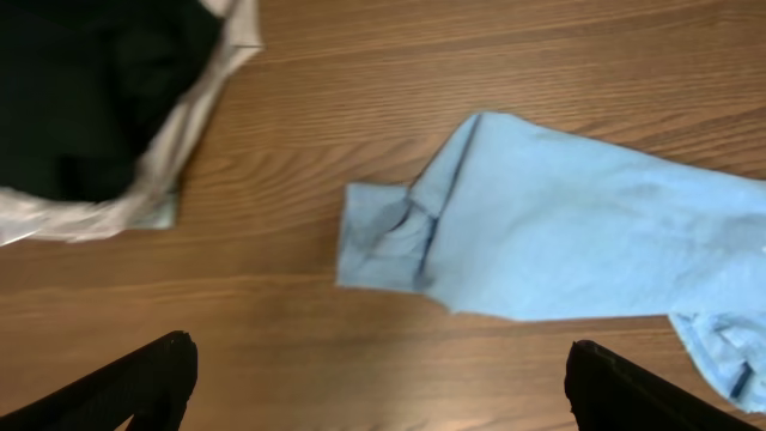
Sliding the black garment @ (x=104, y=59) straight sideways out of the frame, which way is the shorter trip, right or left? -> left
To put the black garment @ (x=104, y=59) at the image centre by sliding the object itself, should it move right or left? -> right
